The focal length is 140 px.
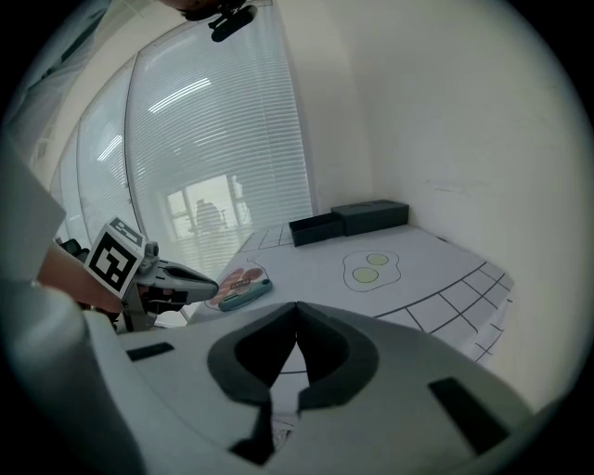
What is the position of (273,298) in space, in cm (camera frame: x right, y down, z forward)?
(-4.2, 10.9, 23.2)

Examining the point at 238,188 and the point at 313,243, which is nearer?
the point at 313,243

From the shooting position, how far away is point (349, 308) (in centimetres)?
18.2

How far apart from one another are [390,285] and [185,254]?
0.94 meters

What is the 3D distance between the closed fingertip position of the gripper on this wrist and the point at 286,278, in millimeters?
176

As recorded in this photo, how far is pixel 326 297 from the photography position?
21.3 cm

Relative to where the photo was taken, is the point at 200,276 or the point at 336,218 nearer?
the point at 200,276

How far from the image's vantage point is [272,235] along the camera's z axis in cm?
55.0

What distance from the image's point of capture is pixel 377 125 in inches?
16.84

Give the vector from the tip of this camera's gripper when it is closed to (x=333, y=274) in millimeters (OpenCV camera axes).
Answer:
(78, 21, 158)

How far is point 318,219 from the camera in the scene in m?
0.52

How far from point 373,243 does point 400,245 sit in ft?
0.22

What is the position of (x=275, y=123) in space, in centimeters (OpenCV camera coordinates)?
(-9.8, -49.7, 51.8)

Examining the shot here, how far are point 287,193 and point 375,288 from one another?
53.4 cm

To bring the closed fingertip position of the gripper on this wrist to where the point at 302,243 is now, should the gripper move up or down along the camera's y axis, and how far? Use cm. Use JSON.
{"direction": "up", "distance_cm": 3.2}

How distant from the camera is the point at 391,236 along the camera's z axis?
35.4cm

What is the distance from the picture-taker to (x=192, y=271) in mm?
218

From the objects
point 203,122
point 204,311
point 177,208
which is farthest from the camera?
point 177,208

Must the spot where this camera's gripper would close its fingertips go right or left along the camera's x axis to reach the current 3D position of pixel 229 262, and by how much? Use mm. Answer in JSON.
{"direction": "left", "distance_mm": 196}

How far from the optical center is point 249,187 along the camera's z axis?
1.986 ft

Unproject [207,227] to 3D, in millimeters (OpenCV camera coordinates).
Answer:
(-462, -44, 649)

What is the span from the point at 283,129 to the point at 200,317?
706mm

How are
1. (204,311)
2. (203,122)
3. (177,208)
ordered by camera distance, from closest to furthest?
1. (204,311)
2. (203,122)
3. (177,208)

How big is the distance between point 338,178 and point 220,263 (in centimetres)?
74.2

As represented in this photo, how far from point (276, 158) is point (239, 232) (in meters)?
0.39

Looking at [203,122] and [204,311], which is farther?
[203,122]

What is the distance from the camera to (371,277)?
22.9 centimetres
